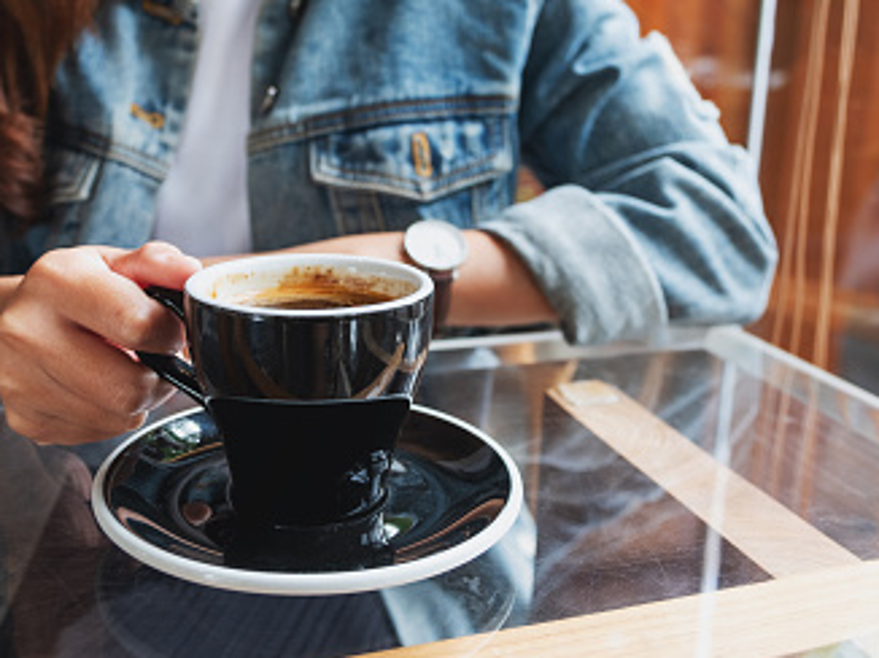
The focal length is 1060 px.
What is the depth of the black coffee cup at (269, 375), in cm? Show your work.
Endpoints: (138, 354), (427, 354)
True size ≈ 11.8 cm
Size in pixels = 427 - 138 = 289 px
Distance = focal length × true size / size in pixels = 1060 × 11.8 / 289 = 43.3 cm
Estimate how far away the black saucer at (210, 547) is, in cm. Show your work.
Endpoints: (91, 504), (525, 499)
True size ≈ 17.8 cm
Size in pixels = √((525 - 91)² + (504 - 499)²) = 434 px
Distance = focal length × true size / size in pixels = 1060 × 17.8 / 434 = 43.5 cm
